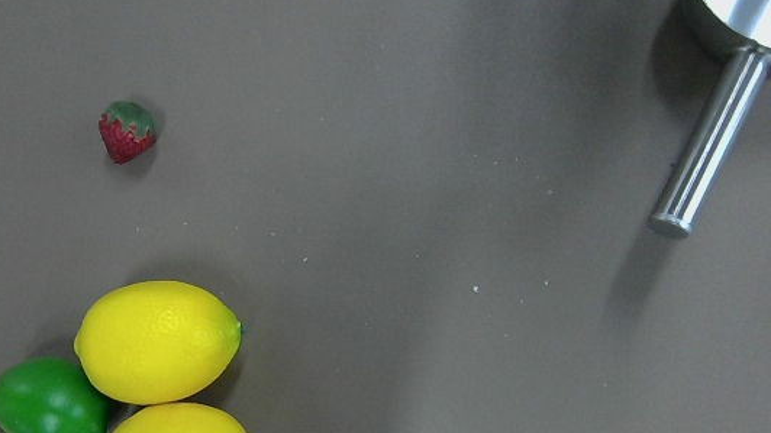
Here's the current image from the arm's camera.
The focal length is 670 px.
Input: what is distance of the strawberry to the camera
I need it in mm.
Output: Approx. 385 mm.
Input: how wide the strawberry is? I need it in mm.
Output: Approx. 29 mm.
